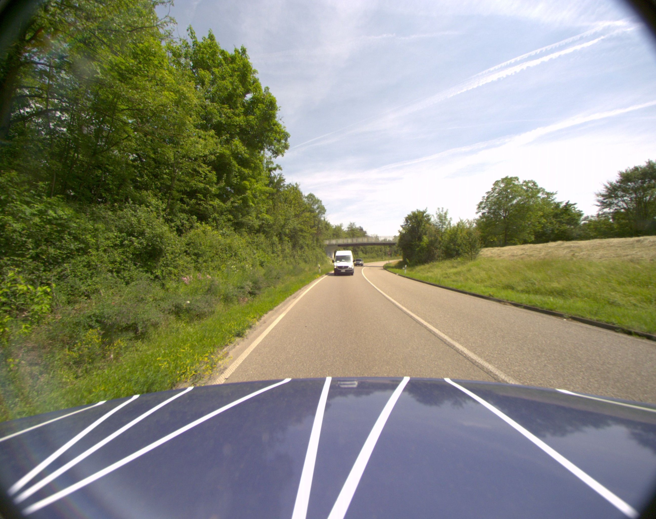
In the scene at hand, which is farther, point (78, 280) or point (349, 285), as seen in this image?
point (349, 285)

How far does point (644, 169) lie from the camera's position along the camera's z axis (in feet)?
90.4

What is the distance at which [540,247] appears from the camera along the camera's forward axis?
17873 millimetres

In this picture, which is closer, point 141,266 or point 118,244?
point 118,244

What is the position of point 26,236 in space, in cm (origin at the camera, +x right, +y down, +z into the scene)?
(-552, -48, 420)

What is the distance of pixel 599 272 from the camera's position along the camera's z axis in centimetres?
914

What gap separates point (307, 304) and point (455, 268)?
55.1 ft

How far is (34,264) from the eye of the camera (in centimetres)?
423

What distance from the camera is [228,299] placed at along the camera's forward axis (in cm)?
829

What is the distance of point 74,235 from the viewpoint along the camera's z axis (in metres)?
5.02

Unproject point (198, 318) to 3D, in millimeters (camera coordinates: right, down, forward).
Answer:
(-3487, 1497, 6127)

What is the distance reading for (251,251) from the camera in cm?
1626

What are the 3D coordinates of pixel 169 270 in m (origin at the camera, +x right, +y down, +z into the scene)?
(-5.33, 0.26, 7.68)

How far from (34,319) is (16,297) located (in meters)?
0.43

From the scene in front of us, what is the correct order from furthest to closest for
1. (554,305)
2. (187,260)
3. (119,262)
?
1. (187,260)
2. (554,305)
3. (119,262)

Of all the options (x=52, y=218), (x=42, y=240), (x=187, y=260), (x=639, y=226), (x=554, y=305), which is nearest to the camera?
(x=42, y=240)

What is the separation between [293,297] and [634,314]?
10479 millimetres

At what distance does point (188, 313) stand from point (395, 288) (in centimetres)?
1011

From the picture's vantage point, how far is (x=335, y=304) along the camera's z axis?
859 cm

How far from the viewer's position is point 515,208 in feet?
100

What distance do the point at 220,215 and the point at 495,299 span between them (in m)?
14.4

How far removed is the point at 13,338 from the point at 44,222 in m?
2.11

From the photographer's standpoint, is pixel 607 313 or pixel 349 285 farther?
pixel 349 285
